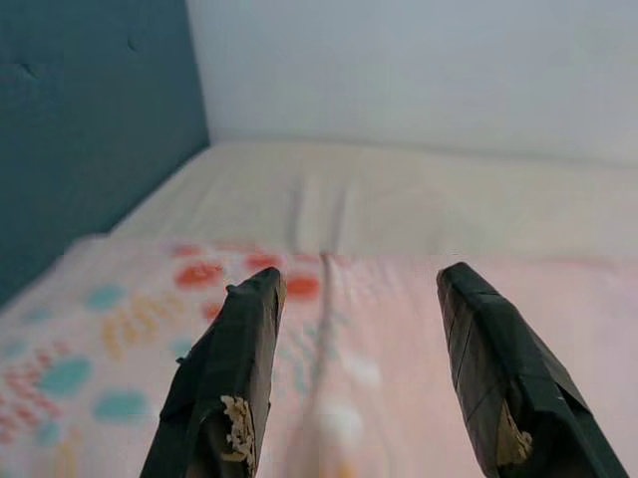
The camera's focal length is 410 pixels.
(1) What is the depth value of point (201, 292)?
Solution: 0.308 m
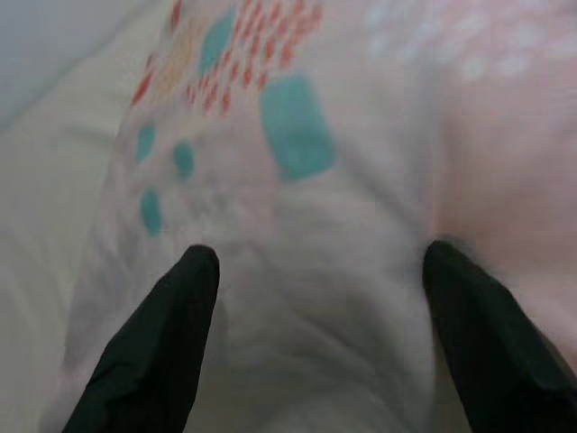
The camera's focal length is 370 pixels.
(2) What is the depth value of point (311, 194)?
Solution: 0.111 m
